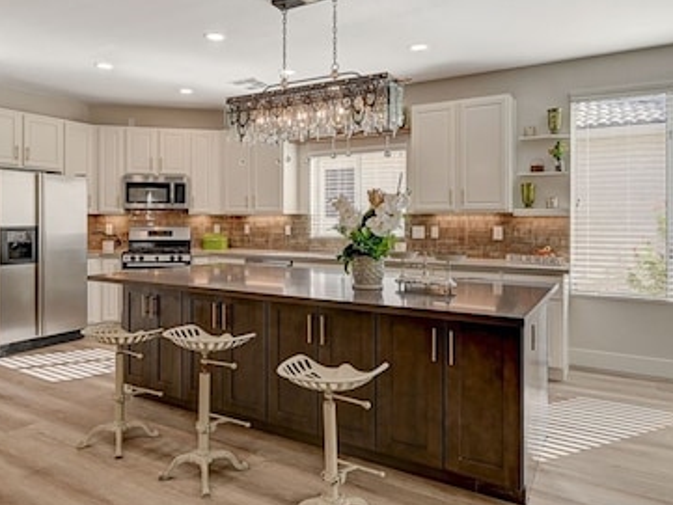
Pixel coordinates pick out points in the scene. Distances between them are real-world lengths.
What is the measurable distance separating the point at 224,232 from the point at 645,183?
4.89 metres

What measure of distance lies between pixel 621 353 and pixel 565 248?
100cm

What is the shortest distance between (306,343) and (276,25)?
2.36 metres

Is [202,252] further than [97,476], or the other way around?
[202,252]

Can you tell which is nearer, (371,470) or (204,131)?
(371,470)

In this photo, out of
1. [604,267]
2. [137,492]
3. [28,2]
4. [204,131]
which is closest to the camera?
[137,492]

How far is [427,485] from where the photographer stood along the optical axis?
2.83 m

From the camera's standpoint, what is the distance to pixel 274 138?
3808mm

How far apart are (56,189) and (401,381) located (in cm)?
444

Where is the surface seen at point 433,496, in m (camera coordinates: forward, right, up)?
(2.72, 0.45, -1.15)

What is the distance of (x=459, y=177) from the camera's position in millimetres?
5416

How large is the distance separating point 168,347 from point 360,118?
81.5 inches

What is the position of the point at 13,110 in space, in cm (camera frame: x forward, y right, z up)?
(555, -339, 149)

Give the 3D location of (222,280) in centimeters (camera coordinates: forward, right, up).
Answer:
(366, -76, -18)

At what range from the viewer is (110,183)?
6498 mm

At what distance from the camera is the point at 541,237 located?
532cm

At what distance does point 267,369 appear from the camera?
3.37 metres

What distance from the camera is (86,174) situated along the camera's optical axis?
6328mm

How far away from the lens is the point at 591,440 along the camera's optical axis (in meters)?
3.43

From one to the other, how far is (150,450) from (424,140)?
3.82 metres

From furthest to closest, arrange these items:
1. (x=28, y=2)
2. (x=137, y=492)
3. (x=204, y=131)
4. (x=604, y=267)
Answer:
(x=204, y=131), (x=604, y=267), (x=28, y=2), (x=137, y=492)

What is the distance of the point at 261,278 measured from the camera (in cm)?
381

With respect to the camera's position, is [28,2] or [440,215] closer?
[28,2]
